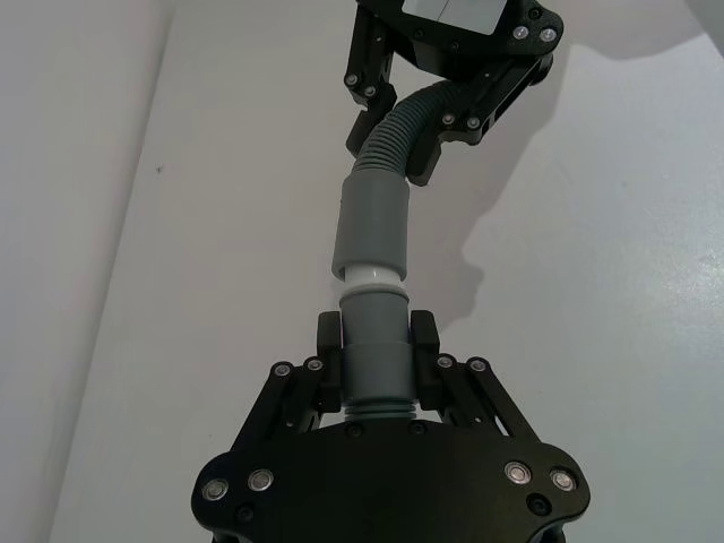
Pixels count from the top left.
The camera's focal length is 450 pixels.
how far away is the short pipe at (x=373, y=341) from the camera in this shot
13.8 cm
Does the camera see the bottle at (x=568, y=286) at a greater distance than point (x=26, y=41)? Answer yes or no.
not in this picture
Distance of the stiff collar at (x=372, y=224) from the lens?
15.3 cm
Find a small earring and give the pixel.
no small earring in view
